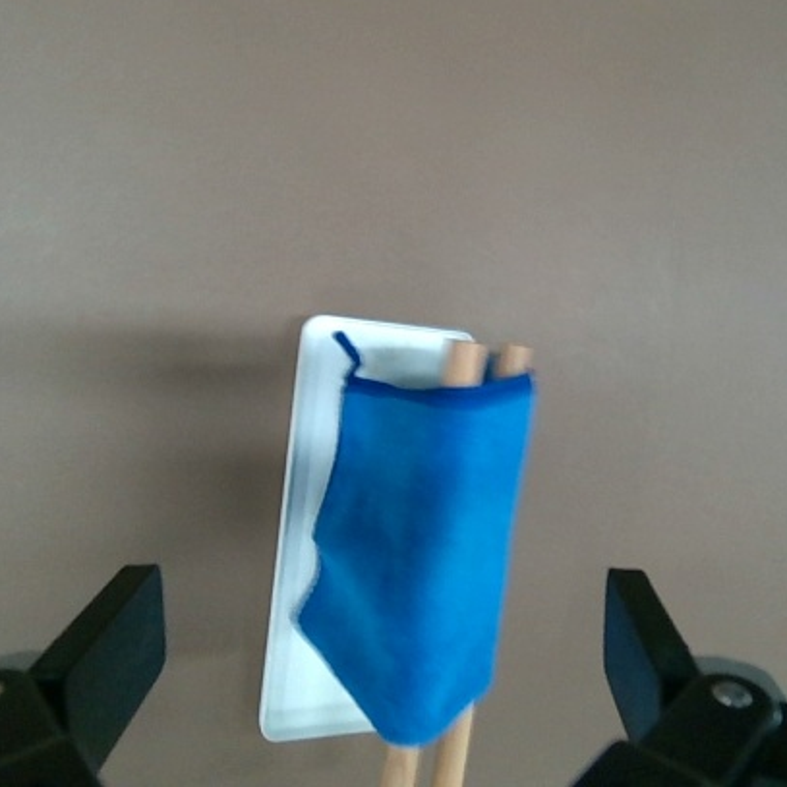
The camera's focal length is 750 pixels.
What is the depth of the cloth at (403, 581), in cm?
32.5
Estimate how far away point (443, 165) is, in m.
0.452
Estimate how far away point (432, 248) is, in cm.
45.0
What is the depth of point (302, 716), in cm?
42.6
